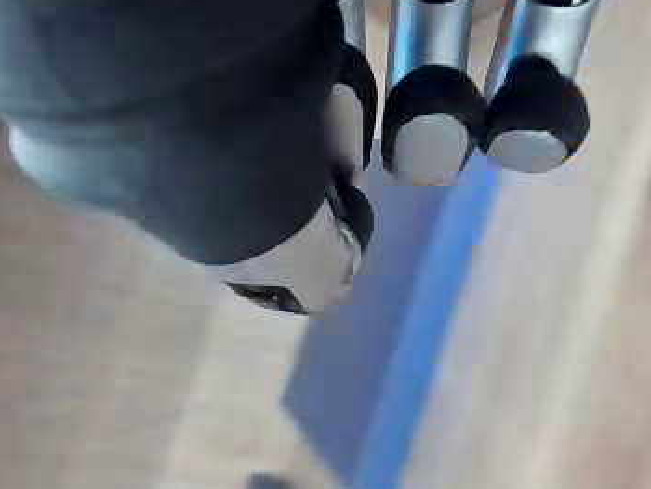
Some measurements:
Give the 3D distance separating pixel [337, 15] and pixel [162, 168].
3.0 centimetres.
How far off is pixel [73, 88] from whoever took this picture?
5.4 centimetres.
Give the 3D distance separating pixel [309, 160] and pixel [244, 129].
1.3 centimetres.
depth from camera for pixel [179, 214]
7.0 centimetres.
